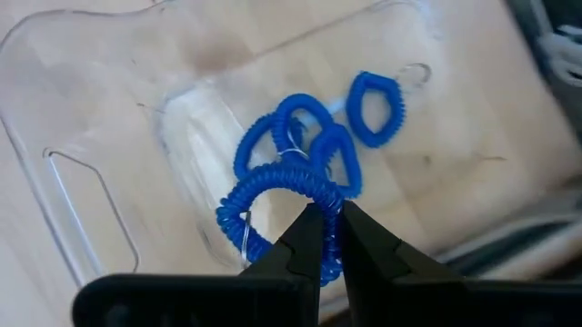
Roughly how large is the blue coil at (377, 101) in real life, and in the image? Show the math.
Actual size ≈ 5.0 cm
Edges: (365, 144), (384, 77)
Apparent size = √((384 - 365)² + (144 - 77)²) = 70 px
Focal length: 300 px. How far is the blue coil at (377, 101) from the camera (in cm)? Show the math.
Distance = focal length · actual size / apparent size = 300 · 5.0 / 70 = 21.4 cm
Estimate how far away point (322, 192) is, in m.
0.102
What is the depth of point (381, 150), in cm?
22.9
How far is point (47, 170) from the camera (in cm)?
22.3
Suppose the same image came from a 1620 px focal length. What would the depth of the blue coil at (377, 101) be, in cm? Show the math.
Distance = focal length · actual size / apparent size = 1620 · 5.0 / 70 = 115.7 cm
